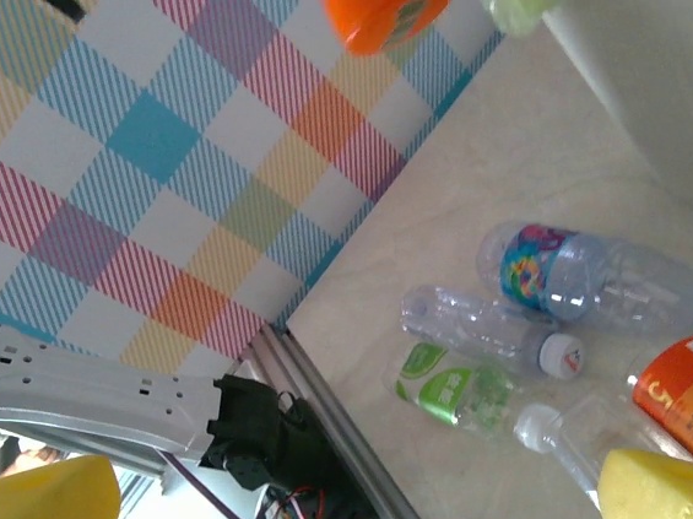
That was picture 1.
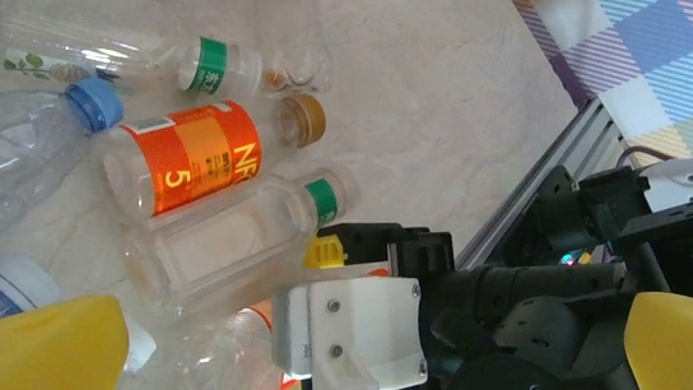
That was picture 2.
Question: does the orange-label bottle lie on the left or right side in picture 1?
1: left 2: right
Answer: 2

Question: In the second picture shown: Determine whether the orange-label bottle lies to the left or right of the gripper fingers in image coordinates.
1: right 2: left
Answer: 2

